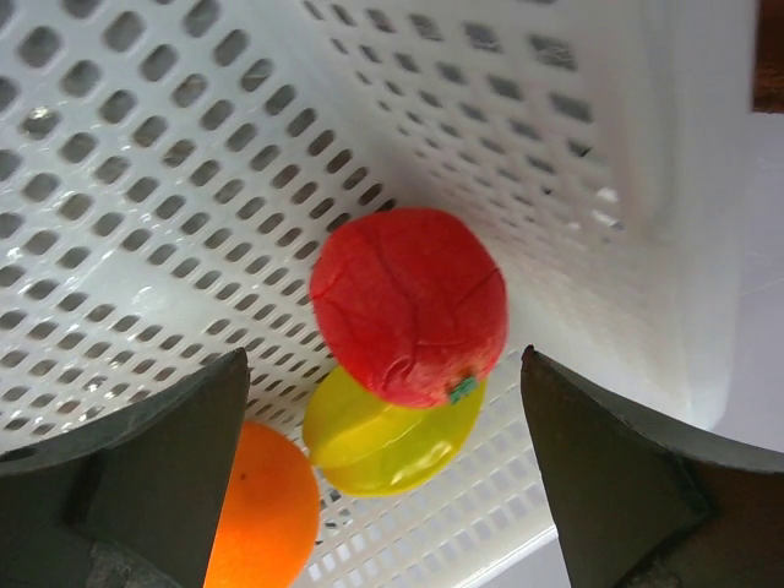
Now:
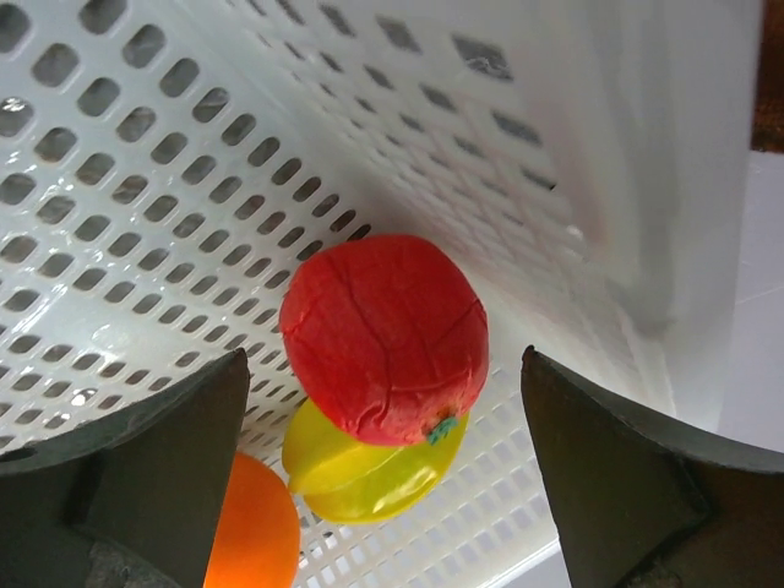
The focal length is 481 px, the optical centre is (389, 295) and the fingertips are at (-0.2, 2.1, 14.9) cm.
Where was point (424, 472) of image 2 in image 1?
[440, 446]
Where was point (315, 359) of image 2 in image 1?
[344, 318]
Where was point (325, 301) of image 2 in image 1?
[356, 263]
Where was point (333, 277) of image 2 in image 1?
[364, 242]
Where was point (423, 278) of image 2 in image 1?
[448, 243]
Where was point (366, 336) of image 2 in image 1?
[395, 294]
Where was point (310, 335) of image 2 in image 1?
[341, 295]
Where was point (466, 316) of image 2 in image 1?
[487, 280]
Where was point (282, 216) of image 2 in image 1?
[314, 186]
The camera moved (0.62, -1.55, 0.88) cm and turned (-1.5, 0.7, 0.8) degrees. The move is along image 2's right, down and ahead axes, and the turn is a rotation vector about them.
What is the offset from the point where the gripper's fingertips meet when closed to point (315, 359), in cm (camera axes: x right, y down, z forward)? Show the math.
Same point in image 1: (344, 318)
Lens distortion: small
Without the rotation = (344, 318) rotated by (1.5, -0.7, -0.8) degrees = (338, 306)
Disparity in y = 306 - 359 = -53 px
Pixels from centre = 306 - 295 = 11 px
Depth = (focal length * move down - pixels from centre * move ahead) / disparity = (481 * (-1.55) - 11 * 0.88) / (-53) = (-745.55 - 9.68) / (-53) = -755.23 / (-53) = 14.2 cm
Right of the camera = (x - centre x) * depth / focal length = (315 - 389) * 14.2 / 481 = -2.2 cm
Down from the camera = (y - centre y) * depth / focal length = (359 - 295) * 14.2 / 481 = 1.9 cm
Offset = (right, down, depth) - fingertips = (-2.2, 1.9, 14.2) - (-0.2, 2.1, 14.9) = (-2.0, -0.2, -0.7) cm
Would closing now pinch that exact spot? maybe
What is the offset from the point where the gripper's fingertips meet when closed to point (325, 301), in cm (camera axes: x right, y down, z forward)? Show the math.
Same point in image 1: (356, 263)
Lens distortion: small
Without the rotation = (356, 263) rotated by (1.5, -0.7, -0.8) degrees = (349, 251)
Disparity in y = 251 - 301 = -50 px
Pixels from centre = 251 - 295 = -44 px
Depth = (focal length * move down - pixels from centre * move ahead) / disparity = (481 * (-1.55) - (-44) * 0.88) / (-50) = (-745.55 - (-38.72)) / (-50) = -706.83 / (-50) = 14.1 cm
Right of the camera = (x - centre x) * depth / focal length = (325 - 389) * 14.1 / 481 = -1.9 cm
Down from the camera = (y - centre y) * depth / focal length = (301 - 295) * 14.1 / 481 = 0.2 cm
Offset = (right, down, depth) - fingertips = (-1.9, 0.2, 14.1) - (-0.2, 2.1, 14.9) = (-1.7, -1.9, -0.8) cm
Would closing now pinch that exact spot? no
